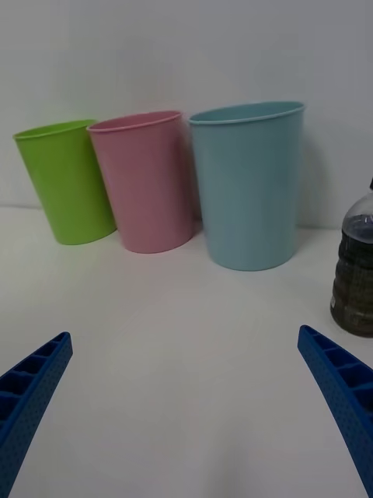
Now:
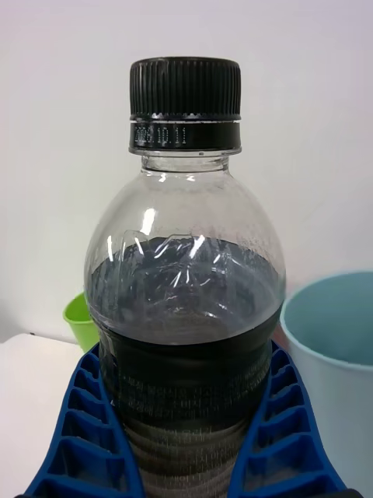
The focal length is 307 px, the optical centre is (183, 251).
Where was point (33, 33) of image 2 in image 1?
out of view
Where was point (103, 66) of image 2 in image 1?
out of view
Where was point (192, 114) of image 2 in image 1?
out of view
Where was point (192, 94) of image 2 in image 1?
moved
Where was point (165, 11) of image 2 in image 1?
out of view
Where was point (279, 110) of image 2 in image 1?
out of view
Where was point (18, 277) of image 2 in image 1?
out of view
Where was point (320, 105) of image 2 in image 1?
out of view
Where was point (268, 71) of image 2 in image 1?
out of view
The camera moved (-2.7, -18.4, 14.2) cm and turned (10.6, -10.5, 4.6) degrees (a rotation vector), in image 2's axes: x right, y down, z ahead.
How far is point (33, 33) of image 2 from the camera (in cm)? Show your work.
In image 1: out of view, so can't triangulate
Depth ≈ 47.6 cm
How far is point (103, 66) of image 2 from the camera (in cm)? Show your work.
In image 1: out of view, so can't triangulate
Depth ≈ 44.5 cm
